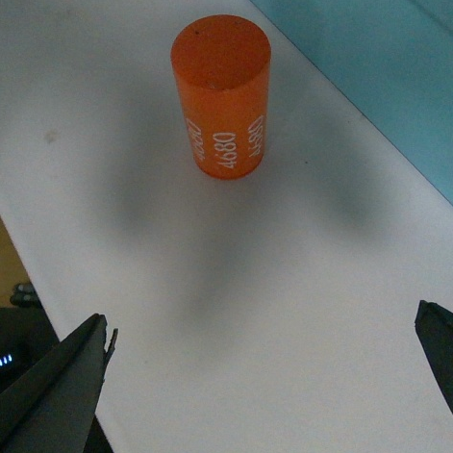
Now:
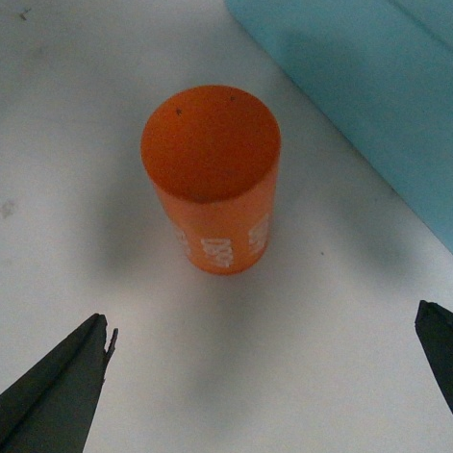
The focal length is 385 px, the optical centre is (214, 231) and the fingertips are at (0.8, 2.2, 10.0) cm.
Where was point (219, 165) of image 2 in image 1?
[226, 64]
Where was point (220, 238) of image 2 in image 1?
[227, 131]
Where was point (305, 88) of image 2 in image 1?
[289, 36]
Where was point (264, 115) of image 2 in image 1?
[259, 33]
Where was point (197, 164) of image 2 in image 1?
[211, 67]
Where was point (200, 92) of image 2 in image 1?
[213, 19]
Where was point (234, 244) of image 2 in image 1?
[237, 140]
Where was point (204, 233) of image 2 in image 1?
[215, 125]
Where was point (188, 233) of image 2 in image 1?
[203, 126]
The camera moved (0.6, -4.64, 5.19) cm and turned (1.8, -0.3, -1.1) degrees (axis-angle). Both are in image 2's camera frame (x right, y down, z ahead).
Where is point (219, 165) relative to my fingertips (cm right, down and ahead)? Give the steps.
Match in image 1: (226, 64)
Lens distortion: small
With the camera's turn undone = (226, 64) rotated by (-1.8, 0.3, 1.1) degrees = (231, 78)
Shift in y = 78 - 165 = -87 px
Pixels from centre = 78 - 231 = -153 px
Depth = (focal length × move down - pixels from centre × move ahead) / shift = (385 × (-4.64) - (-153) × 5.19) / (-87) = (-1786.4 - (-794.07)) / (-87) = -992.33 / (-87) = 11.4 cm
Right of the camera = (x - centre x) × depth / focal length = (219 - 214) × 11.4 / 385 = 0.1 cm
Down from the camera = (y - centre y) × depth / focal length = (165 - 231) × 11.4 / 385 = -2.0 cm
Offset = (right, down, depth) - fingertips = (0.1, -2.0, 11.4) - (0.8, 2.2, 10.0) = (-0.7, -4.2, 1.4) cm
Between the fingers? no
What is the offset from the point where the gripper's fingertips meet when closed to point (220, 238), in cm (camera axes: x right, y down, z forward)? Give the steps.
Match in image 1: (227, 131)
Lens distortion: small
With the camera's turn undone = (227, 131) rotated by (-1.8, 0.3, 1.1) degrees = (231, 144)
Shift in y = 144 - 238 = -94 px
Pixels from centre = 144 - 231 = -87 px
Depth = (focal length × move down - pixels from centre × move ahead) / shift = (385 × (-4.64) - (-87) × 5.19) / (-94) = (-1786.4 - (-451.53)) / (-94) = -1334.87 / (-94) = 14.2 cm
Right of the camera = (x - centre x) × depth / focal length = (220 - 214) × 14.2 / 385 = 0.2 cm
Down from the camera = (y - centre y) × depth / focal length = (238 - 231) × 14.2 / 385 = 0.3 cm
Offset = (right, down, depth) - fingertips = (0.2, 0.3, 14.2) - (0.8, 2.2, 10.0) = (-0.6, -1.9, 4.2) cm
Between the fingers? no
